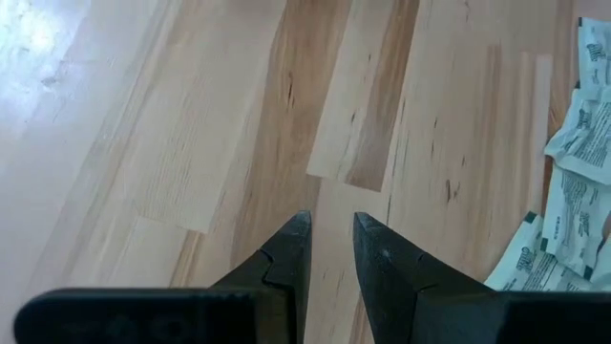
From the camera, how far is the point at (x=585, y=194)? 16.6 centimetres.
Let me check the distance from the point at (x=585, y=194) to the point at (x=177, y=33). 26.3 centimetres.
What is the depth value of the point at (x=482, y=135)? 18.0 centimetres.
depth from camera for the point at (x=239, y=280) 6.2 centimetres.
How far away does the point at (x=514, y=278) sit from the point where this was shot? 15.6 centimetres.
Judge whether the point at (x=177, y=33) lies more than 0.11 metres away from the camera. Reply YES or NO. YES.
